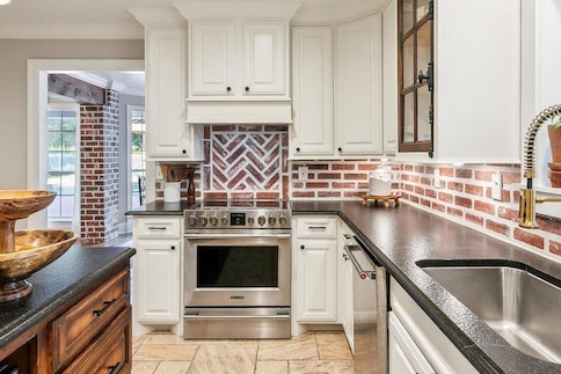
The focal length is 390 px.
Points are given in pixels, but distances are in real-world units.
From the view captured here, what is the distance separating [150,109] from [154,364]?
1.84 metres

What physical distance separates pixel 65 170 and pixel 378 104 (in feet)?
18.8

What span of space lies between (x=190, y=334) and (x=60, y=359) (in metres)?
1.93

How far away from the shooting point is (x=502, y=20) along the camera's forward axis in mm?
1585

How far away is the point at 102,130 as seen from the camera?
5667 mm

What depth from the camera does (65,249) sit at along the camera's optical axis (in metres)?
1.07

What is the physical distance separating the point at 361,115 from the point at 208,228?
1435mm

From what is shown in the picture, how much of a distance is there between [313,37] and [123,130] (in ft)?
14.4

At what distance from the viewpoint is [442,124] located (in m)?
1.64

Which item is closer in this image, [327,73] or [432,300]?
[432,300]

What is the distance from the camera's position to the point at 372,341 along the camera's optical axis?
176 centimetres

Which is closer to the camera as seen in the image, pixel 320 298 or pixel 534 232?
pixel 534 232

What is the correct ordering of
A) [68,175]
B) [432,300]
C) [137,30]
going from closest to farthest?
[432,300] → [137,30] → [68,175]

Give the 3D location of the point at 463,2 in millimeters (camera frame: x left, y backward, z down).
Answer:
(-763, -1587, -771)

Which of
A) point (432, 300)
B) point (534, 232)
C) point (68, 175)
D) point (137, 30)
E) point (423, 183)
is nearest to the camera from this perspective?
point (432, 300)

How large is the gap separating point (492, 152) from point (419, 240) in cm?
50

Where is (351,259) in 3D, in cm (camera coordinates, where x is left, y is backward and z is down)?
(-39, -217, 40)

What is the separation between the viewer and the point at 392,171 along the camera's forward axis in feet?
11.0

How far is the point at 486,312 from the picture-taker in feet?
4.70

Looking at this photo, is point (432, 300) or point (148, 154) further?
point (148, 154)

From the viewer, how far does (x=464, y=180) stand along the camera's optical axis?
2.14 m

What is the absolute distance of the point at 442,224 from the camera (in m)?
2.21

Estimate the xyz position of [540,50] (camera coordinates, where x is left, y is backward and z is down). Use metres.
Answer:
(-1.01, -1.47, -0.53)
